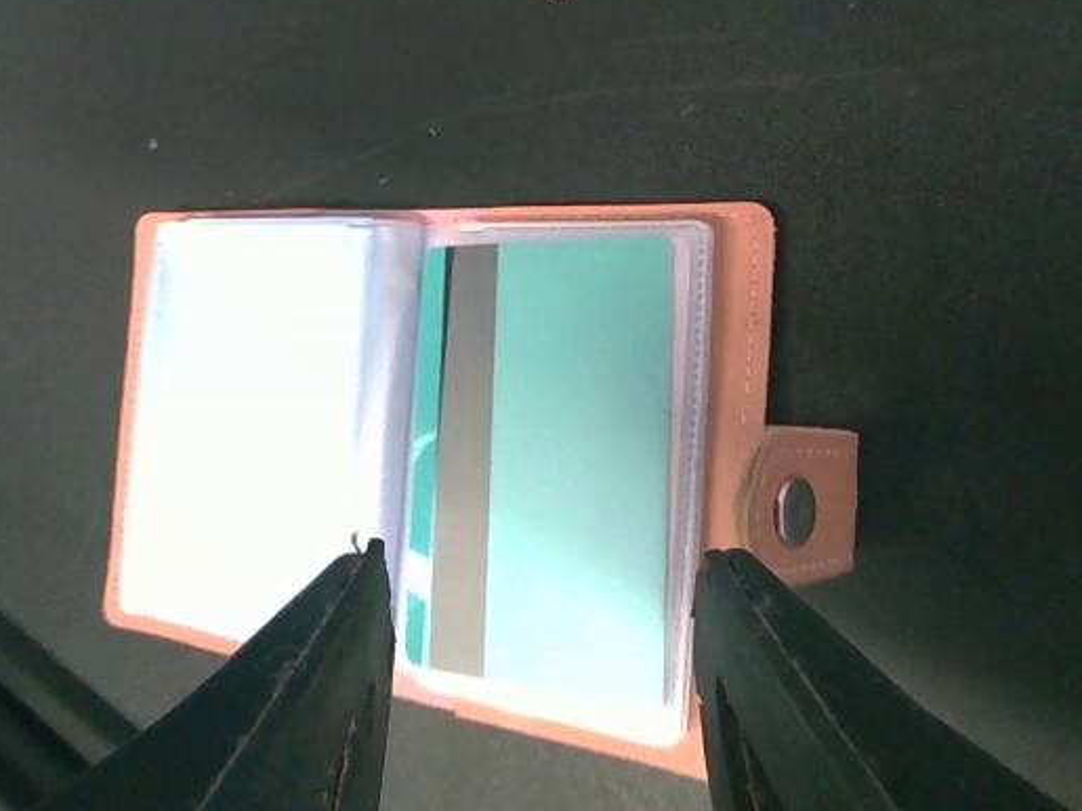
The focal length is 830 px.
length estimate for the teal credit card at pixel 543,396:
8.7 cm
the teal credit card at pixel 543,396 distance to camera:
16.1 cm
